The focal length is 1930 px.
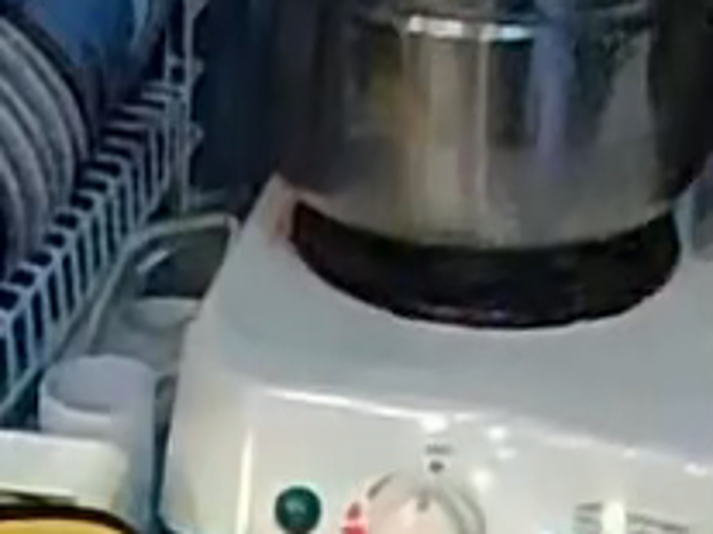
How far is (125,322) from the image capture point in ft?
3.709

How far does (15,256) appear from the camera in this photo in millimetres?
1011

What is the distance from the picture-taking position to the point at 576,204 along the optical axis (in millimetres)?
974

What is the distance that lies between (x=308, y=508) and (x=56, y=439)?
0.120 metres

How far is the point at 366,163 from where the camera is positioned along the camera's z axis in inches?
37.49

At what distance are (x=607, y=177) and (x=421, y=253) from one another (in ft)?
0.334

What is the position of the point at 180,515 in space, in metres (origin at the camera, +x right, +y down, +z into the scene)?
(-0.080, 0.113, 0.881)

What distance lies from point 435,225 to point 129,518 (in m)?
0.218

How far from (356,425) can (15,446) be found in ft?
0.513

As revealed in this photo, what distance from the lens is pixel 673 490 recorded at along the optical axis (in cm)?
86.6

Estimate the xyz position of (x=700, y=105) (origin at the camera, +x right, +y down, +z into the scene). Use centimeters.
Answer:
(17.6, -8.3, 98.5)

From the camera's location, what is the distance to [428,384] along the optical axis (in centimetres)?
91.7

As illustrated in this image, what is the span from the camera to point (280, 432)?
89.4cm

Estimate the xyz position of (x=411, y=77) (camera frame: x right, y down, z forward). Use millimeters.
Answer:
(27, -91, 928)

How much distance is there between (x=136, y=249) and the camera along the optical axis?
1146 mm

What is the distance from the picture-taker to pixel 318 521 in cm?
89.4

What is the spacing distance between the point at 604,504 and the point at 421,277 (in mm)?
171

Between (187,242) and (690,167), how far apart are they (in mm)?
313
